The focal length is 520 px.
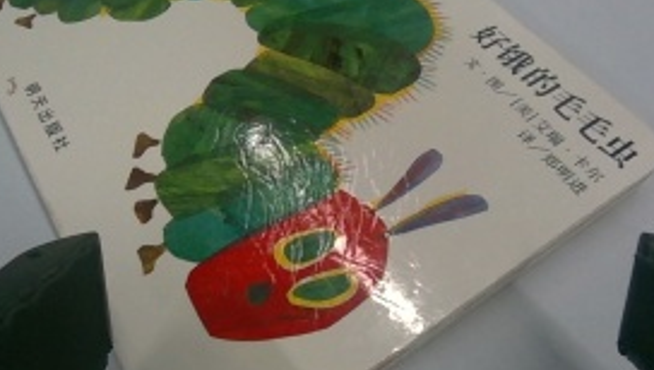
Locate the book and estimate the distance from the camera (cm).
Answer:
[289, 171], 12.8 cm

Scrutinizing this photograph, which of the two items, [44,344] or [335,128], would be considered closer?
[44,344]

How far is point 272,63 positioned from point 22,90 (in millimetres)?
72

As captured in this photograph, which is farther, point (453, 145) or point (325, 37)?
point (325, 37)

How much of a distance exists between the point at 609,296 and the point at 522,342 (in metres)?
0.023

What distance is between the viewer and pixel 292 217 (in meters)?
0.122

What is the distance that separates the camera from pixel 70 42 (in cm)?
15.6

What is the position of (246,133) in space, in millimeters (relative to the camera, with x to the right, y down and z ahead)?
(-21, -13, 135)

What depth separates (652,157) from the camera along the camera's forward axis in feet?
0.416

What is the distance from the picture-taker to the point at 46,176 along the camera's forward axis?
0.132 metres

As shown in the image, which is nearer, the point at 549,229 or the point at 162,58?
the point at 549,229

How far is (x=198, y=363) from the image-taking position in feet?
0.352

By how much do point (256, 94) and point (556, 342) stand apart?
0.310 ft

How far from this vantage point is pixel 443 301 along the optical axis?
111 millimetres

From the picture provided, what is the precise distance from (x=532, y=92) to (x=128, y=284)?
0.360ft

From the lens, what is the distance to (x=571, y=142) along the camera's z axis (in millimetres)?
130

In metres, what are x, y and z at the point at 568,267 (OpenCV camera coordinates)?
(0.055, 0.019, 0.119)

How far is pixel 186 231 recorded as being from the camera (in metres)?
0.122
